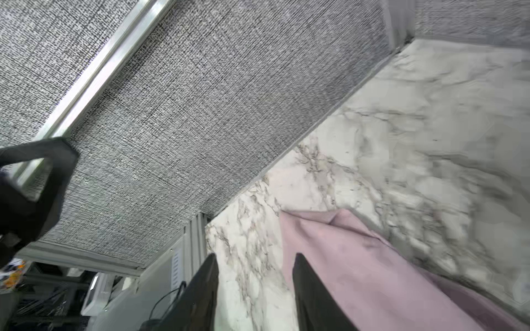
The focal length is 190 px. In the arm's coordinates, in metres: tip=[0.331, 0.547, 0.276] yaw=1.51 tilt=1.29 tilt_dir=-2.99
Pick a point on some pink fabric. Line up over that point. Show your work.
Pink fabric: pixel (383, 293)
Spot straight below the gripper: (368, 313)
Gap right in the image: about 0.026 m
Gap up in the image: about 0.018 m
Image right, in the arm's axes = (cos(yaw), sin(yaw)) = (cos(1.51), sin(1.51)) = (0.061, 0.998)
Image up, in the arm's axes = (-sin(yaw), cos(yaw)) = (-0.998, 0.061)
Move = gap right * image right + gap up * image up = 0.026 * (0.061, 0.998) + 0.018 * (-0.998, 0.061) = (-0.016, 0.027) m
Goal = tip + move = (0.331, 0.547) + (-0.016, 0.027) = (0.315, 0.574) m
Distance to move = sqrt((-0.016)^2 + 0.027^2) = 0.031 m
Lined up before the move (within 0.02 m)? 0.031 >= 0.02, so no
